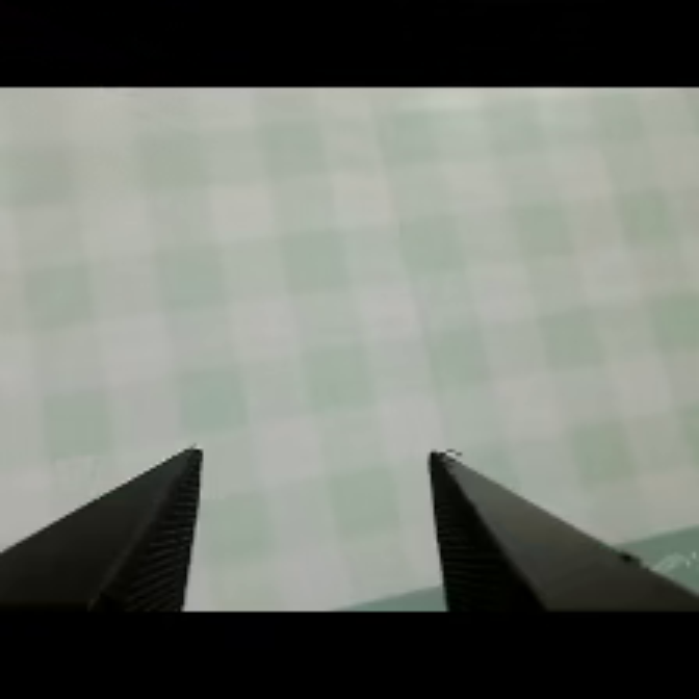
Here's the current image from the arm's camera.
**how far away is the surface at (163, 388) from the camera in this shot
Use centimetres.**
From the viewpoint of this photo, the surface at (163, 388) is 43.3 cm away.

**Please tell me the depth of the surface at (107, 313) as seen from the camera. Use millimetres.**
In this image, the depth of the surface at (107, 313) is roughly 435 mm.

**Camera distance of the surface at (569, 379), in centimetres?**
In camera coordinates, the surface at (569, 379) has a depth of 47.2 cm.

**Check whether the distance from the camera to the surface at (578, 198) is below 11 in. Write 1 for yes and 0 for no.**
0

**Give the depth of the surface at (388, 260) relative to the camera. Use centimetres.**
The surface at (388, 260) is at a depth of 46.8 cm.

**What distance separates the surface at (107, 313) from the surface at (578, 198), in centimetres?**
The Euclidean distance from the surface at (107, 313) to the surface at (578, 198) measures 31.1 cm.

